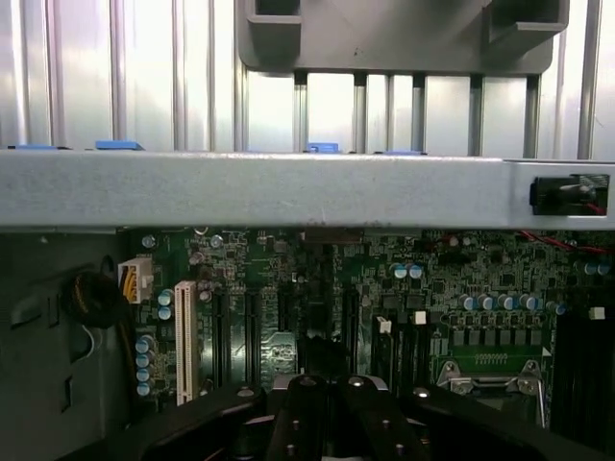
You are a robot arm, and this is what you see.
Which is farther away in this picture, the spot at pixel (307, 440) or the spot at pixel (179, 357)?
The spot at pixel (179, 357)
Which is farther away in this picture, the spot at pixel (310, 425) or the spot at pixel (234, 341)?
The spot at pixel (234, 341)
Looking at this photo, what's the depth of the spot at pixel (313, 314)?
239 mm
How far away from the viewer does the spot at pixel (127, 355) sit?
231 mm
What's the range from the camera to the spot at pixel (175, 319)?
233 mm
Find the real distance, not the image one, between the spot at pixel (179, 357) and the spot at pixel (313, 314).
86 mm
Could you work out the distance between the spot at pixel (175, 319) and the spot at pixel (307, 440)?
174 mm
